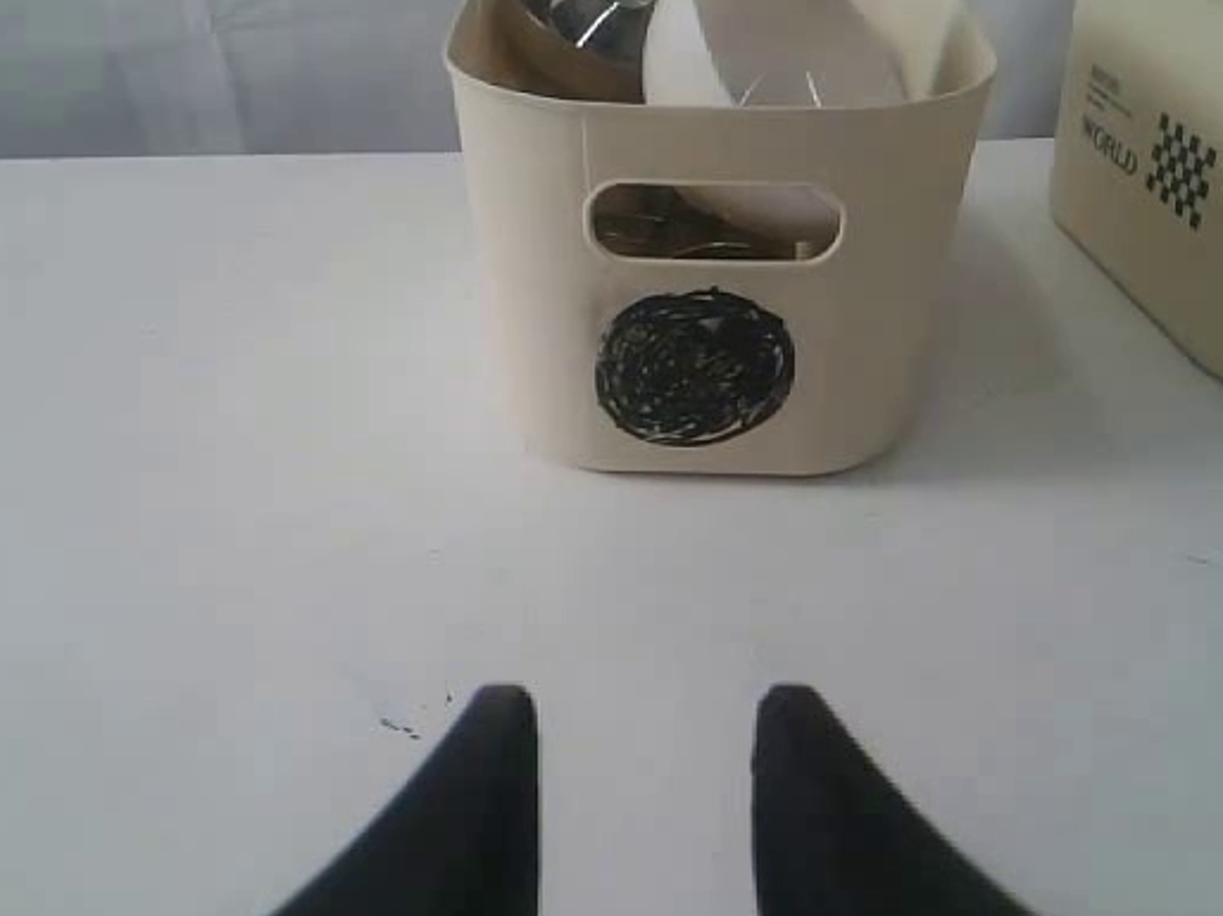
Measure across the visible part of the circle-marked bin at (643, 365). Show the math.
Physical size ≈ 15.7 cm
Edges: (478, 252), (962, 186)
Size in pixels = √((962 − 478)² + (252 − 186)²) = 488 px
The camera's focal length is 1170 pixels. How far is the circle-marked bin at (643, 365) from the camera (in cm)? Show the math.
Distance from the camera = focal length × physical size ÷ size in pixels = 1170 × 15.7 ÷ 488 = 37.6 cm
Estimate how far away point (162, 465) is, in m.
0.437
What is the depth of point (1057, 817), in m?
0.309
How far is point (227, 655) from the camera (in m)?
0.355
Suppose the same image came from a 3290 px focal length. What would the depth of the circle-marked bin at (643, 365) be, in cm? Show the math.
Distance from the camera = focal length × physical size ÷ size in pixels = 3290 × 15.7 ÷ 488 = 105.8 cm
